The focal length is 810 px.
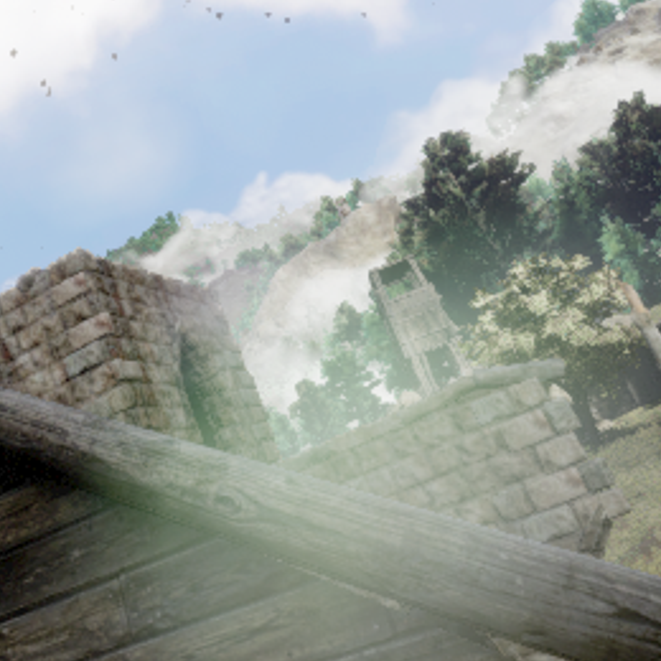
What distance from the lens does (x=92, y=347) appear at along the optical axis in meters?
13.4

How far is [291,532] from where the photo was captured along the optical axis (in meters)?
4.21

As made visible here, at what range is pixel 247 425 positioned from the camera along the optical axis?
692 inches

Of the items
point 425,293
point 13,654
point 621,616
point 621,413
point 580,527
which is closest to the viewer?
point 621,616

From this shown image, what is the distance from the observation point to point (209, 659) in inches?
177

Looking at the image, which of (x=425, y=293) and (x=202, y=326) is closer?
(x=202, y=326)

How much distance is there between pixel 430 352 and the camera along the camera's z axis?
177 ft

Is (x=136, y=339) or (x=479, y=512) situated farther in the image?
(x=136, y=339)

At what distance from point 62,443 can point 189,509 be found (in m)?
0.88

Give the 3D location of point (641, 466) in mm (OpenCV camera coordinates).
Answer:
(8572, 3718, 26474)

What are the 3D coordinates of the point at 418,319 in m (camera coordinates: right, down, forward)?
(4.99, -0.94, 53.96)

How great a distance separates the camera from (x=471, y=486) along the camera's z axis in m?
12.8

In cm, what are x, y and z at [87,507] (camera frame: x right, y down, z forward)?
(-146, 104, 478)

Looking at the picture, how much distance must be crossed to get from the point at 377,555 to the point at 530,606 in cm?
66

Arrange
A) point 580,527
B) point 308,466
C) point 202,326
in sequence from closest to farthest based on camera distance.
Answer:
point 580,527, point 308,466, point 202,326

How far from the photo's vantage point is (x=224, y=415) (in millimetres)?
16843

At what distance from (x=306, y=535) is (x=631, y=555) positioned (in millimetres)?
18026

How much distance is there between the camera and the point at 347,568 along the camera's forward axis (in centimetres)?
416

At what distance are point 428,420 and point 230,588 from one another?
346 inches

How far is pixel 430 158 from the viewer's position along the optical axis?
185 ft

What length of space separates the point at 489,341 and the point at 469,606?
29.6 m

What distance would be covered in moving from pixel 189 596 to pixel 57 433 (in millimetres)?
1160

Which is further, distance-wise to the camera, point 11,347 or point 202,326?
point 202,326
